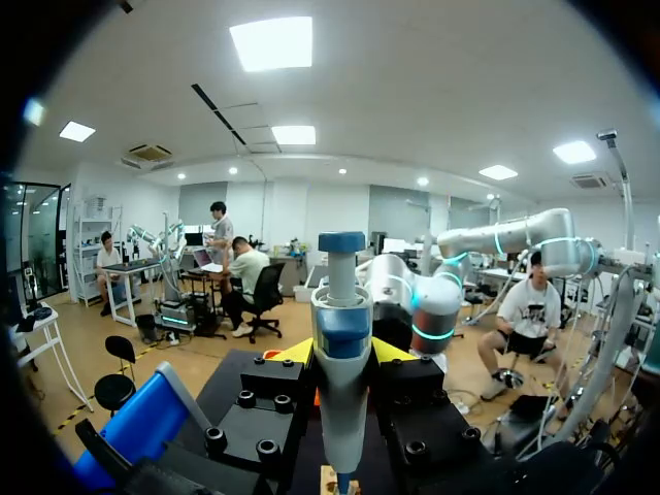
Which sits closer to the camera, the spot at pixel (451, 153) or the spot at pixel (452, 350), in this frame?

spot at pixel (452, 350)

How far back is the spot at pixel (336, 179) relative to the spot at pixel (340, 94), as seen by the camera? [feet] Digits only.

11.1

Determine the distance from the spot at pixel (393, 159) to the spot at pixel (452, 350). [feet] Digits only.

10.8

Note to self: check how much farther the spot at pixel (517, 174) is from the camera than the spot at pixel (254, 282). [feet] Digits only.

2.8

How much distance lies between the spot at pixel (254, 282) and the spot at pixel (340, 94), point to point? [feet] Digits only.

7.0

